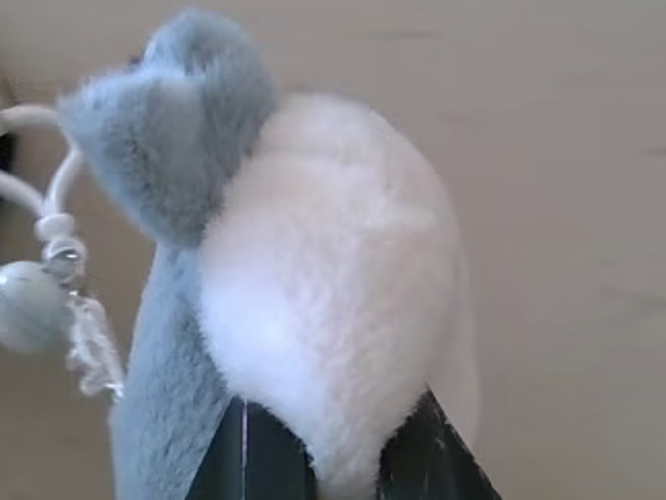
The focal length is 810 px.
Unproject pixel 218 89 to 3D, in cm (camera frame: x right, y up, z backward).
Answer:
(-1.6, 2.2, -11.2)

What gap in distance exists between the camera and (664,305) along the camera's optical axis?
0.617 feet

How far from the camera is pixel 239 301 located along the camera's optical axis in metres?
0.102

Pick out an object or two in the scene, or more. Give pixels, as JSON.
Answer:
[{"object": "bead", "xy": [21, 307]}]

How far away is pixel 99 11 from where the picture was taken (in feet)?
0.730

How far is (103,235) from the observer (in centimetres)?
18.6

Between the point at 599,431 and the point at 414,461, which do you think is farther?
the point at 599,431

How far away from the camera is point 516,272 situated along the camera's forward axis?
0.190 m

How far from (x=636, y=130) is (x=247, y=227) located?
0.452ft

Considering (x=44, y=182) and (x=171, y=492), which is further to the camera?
(x=44, y=182)

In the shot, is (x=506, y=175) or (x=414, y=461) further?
(x=506, y=175)

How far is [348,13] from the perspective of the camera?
226 millimetres

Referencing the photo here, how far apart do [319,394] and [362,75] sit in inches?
5.36

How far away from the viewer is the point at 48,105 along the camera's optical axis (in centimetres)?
20.5

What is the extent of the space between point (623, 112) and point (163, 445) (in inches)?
6.11

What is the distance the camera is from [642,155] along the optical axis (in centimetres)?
20.8

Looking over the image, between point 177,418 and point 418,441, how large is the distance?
33 millimetres

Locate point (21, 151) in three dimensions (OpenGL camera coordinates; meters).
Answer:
(-0.076, 0.024, -0.196)
